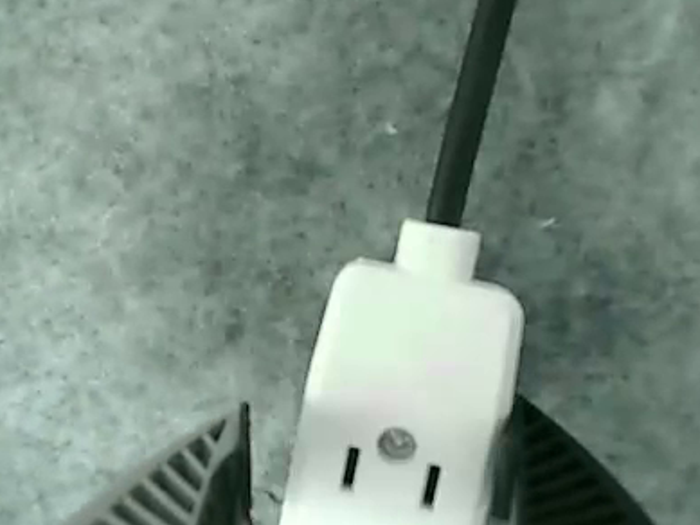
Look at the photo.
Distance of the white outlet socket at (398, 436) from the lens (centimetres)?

10.7

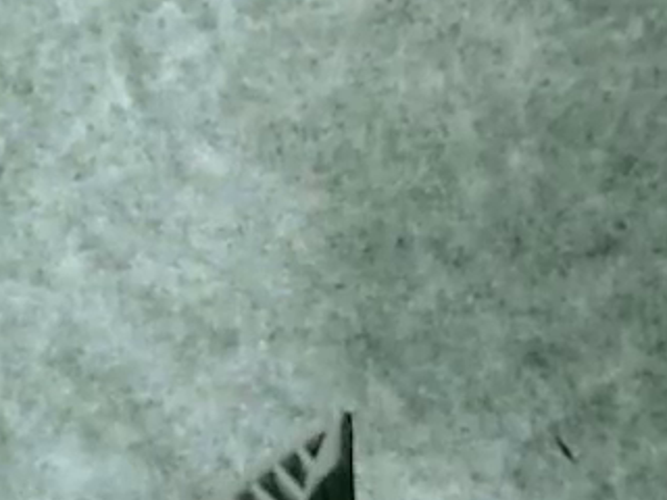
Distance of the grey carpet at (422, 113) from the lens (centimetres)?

11.0

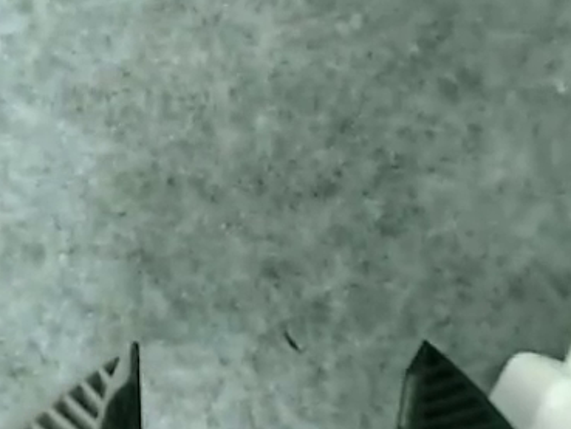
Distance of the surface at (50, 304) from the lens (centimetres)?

11.0

